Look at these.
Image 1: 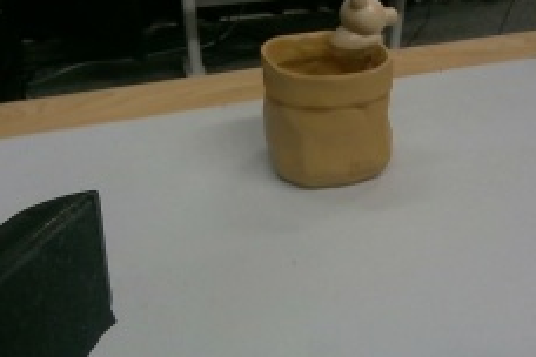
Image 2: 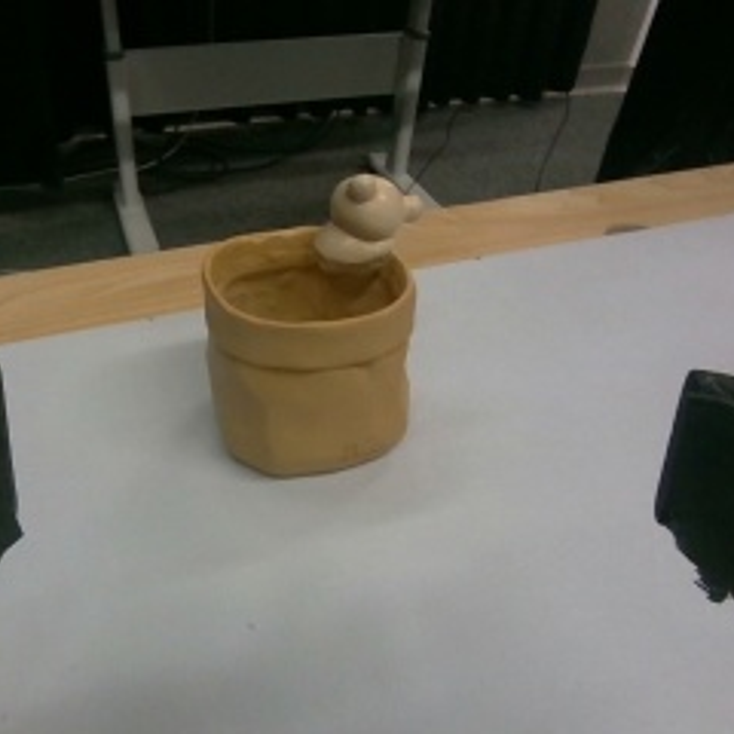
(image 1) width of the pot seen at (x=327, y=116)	0.074 m
